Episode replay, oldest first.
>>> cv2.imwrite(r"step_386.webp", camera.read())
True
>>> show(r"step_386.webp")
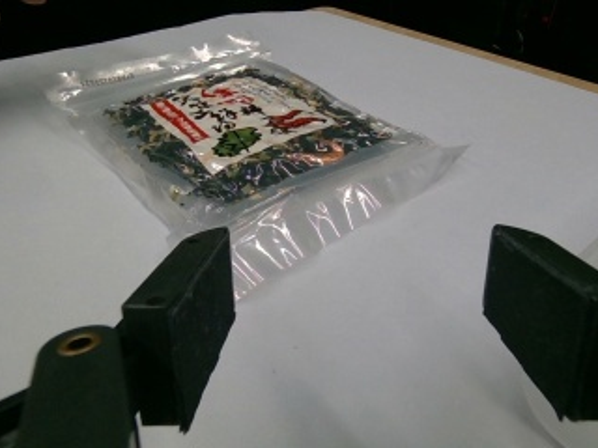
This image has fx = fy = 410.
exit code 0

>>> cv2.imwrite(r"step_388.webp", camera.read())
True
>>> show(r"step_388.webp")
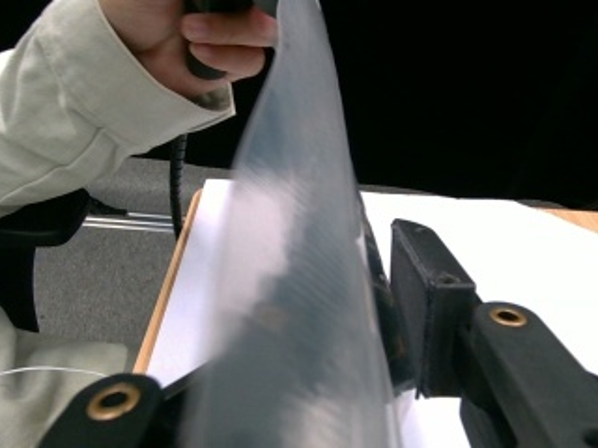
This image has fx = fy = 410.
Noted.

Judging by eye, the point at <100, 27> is 25 cm from the camera.
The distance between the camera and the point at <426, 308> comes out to 7 cm.
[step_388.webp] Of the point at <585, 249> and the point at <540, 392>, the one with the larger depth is the point at <585, 249>.
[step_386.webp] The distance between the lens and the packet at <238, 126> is 28 cm.
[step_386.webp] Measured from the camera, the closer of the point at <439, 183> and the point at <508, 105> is the point at <439, 183>.
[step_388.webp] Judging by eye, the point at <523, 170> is 132 cm from the camera.
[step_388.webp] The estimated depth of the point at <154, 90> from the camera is 27 cm.
